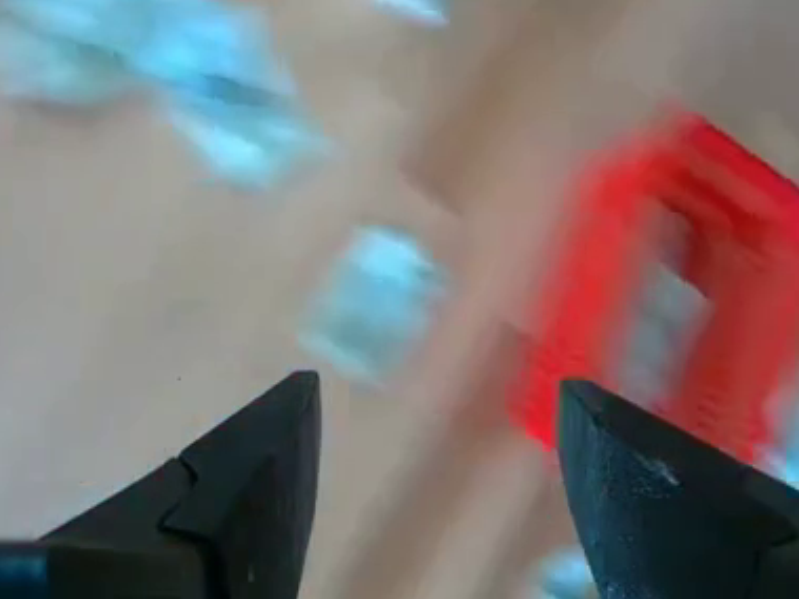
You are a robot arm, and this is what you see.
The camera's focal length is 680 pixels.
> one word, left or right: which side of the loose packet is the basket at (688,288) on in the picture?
right
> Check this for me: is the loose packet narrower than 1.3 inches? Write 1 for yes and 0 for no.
0
